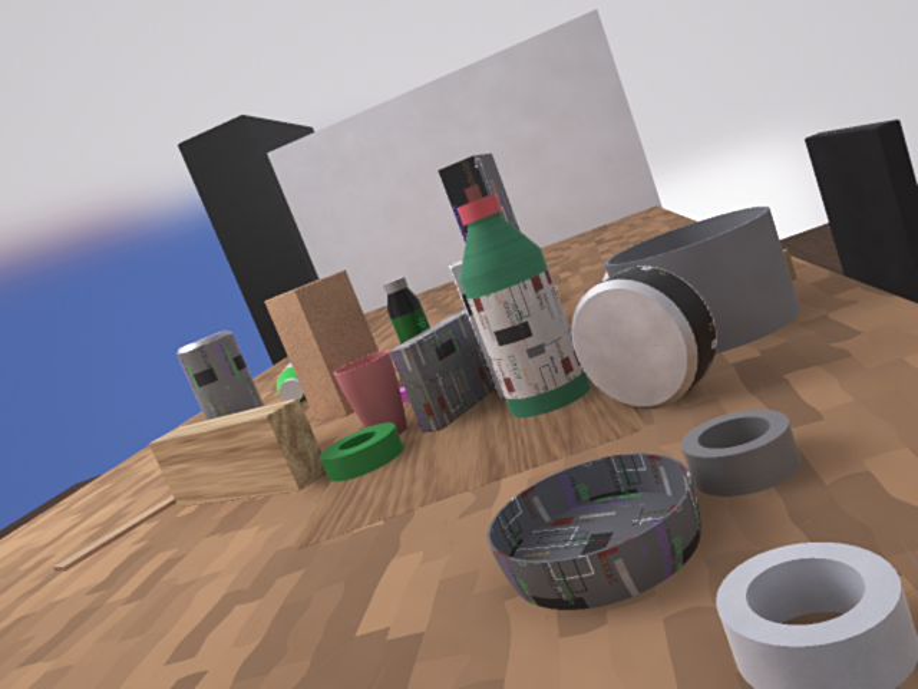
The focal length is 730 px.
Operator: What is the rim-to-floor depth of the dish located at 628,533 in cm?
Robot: Roughly 2 centimeters
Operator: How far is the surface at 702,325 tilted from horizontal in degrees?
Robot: Roughly 87°
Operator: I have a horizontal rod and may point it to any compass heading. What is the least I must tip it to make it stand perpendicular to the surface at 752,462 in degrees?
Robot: Roughly 0°
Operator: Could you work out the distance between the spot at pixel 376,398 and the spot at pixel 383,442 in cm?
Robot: Roughly 6 centimeters
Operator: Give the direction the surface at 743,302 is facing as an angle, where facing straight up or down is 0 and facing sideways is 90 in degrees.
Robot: Roughly 90°
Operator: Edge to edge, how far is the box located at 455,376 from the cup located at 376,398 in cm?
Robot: Roughly 2 centimeters
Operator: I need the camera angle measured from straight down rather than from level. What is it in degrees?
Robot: Roughly 81°
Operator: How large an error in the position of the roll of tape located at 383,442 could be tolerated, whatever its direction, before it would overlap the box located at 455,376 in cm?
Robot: Roughly 2 centimeters
